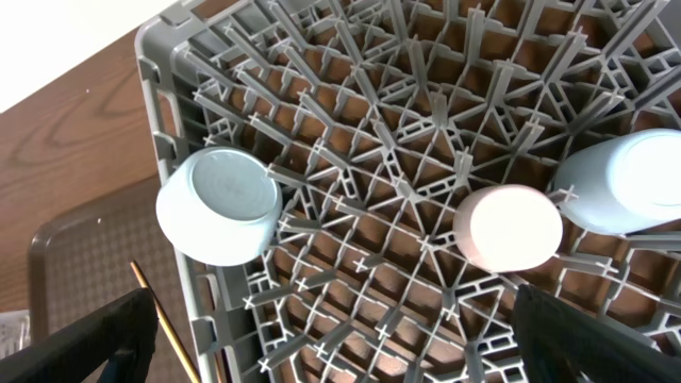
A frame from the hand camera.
Please report the distance between the lens and the spot at (x=520, y=122).
(A) 0.150 m
(B) 0.330 m
(C) 0.723 m
(D) 0.068 m
B
Could you check which is nearer to the camera, the spot at (x=596, y=56) or the spot at (x=119, y=71)?
(A) the spot at (x=119, y=71)
(B) the spot at (x=596, y=56)
B
How much distance lies between the spot at (x=520, y=122) and the spot at (x=596, y=56), point to point?
(A) 0.048 m
(B) 0.085 m
(C) 0.151 m
B
Checking: how far is the spot at (x=68, y=176) from my camera right now?
(A) 0.520 m
(B) 1.111 m
(C) 2.377 m
(D) 0.243 m
A
